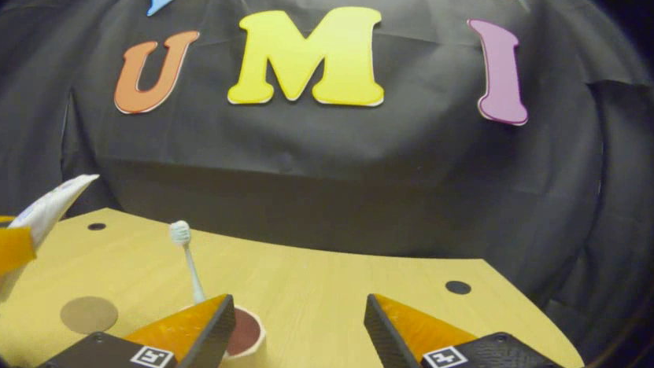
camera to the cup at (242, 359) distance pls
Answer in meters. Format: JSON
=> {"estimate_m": 0.135}
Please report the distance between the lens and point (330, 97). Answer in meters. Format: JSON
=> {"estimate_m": 0.514}
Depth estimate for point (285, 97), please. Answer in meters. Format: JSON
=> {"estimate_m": 0.529}
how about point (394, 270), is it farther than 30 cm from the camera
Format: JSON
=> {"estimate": true}
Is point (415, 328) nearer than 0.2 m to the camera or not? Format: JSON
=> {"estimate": true}
